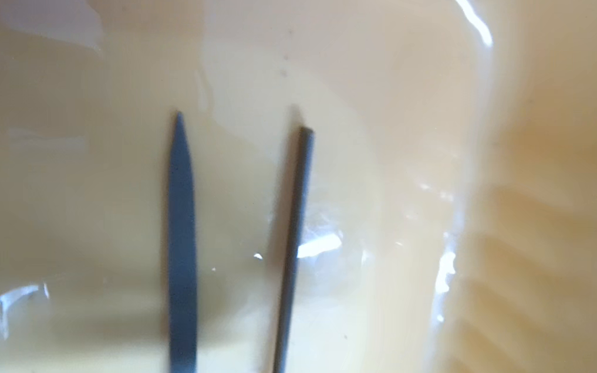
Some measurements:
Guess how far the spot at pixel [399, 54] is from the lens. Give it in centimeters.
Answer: Estimated at 10.0 cm.
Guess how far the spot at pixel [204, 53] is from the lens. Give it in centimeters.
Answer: Estimated at 8.7 cm.
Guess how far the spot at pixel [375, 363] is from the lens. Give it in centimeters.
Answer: Estimated at 13.2 cm.
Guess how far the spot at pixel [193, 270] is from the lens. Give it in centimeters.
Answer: Estimated at 10.0 cm.
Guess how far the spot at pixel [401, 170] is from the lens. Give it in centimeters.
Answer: Estimated at 11.0 cm.
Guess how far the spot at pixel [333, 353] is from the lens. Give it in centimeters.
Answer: Estimated at 12.5 cm.
